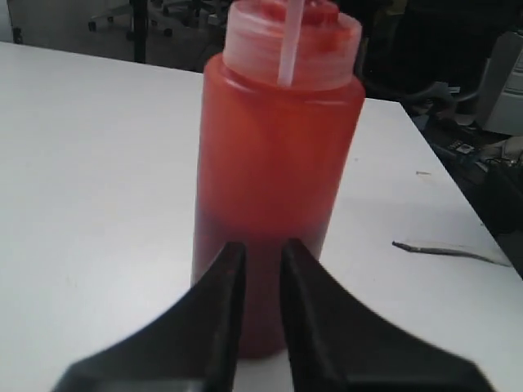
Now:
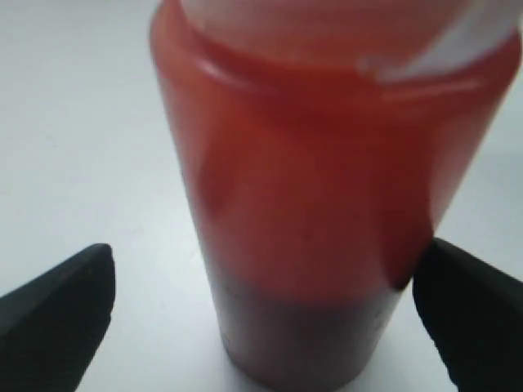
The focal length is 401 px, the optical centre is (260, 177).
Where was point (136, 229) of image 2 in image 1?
[100, 230]
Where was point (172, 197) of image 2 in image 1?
[128, 213]
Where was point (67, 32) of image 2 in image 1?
[46, 106]
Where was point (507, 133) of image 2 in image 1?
[360, 193]
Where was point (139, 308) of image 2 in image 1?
[101, 275]
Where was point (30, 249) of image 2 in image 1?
[16, 239]
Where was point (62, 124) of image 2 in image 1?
[41, 164]
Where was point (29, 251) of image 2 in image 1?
[14, 239]
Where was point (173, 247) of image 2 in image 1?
[128, 242]
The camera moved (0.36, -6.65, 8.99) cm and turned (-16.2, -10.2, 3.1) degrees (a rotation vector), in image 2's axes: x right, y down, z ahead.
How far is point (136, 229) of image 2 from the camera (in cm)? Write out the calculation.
In image 1: (100, 230)
Lens distortion: small
Without the rotation = (100, 230) rotated by (16.2, 10.2, -3.1) degrees = (178, 122)
Parallax in y = 122 - 229 = -107 px
Pixels from centre = 122 - 177 = -55 px
Depth = (focal length × move down - pixels from centre × move ahead) / parallax = (401 × (-6.65) - (-55) × 8.99) / (-107) = (-2666.65 - (-494.45)) / (-107) = -2172.2 / (-107) = 20.3 cm
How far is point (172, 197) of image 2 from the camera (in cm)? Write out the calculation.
In image 1: (128, 213)
Lens distortion: small
Without the rotation = (128, 213) rotated by (16.2, 10.2, -3.1) degrees = (202, 104)
Parallax in y = 104 - 197 = -93 px
Pixels from centre = 104 - 177 = -73 px
Depth = (focal length × move down - pixels from centre × move ahead) / parallax = (401 × (-6.65) - (-73) × 8.99) / (-93) = (-2666.65 - (-656.27)) / (-93) = -2010.38 / (-93) = 21.6 cm
